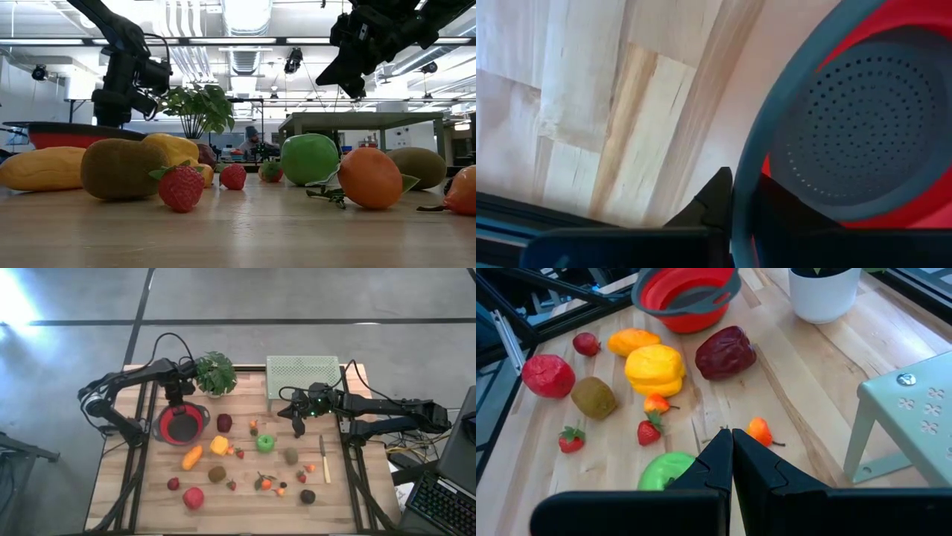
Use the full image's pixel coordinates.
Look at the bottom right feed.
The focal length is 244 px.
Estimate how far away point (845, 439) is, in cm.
26.2
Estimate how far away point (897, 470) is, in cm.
23.1
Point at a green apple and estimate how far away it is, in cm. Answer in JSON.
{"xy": [666, 471], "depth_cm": 23.0}
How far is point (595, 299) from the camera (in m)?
0.577
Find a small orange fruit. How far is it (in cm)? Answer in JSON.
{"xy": [759, 430], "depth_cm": 27.2}
